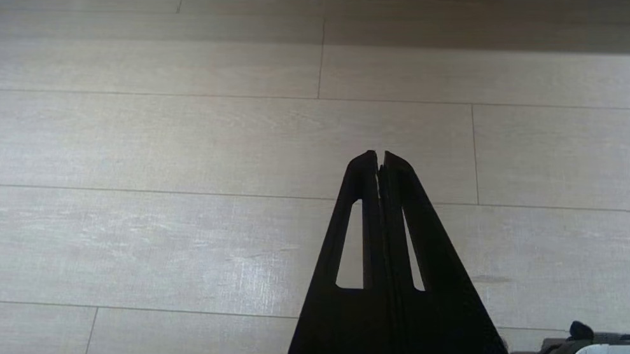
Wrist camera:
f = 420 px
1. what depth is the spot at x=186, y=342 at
The depth is 64.4 cm.
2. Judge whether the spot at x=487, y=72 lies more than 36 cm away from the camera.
yep
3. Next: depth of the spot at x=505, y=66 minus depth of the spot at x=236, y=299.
The spot at x=505, y=66 is 10.9 cm farther back.
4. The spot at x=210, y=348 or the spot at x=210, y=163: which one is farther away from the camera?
The spot at x=210, y=163 is further.
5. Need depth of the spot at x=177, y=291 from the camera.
The depth is 67.4 cm.
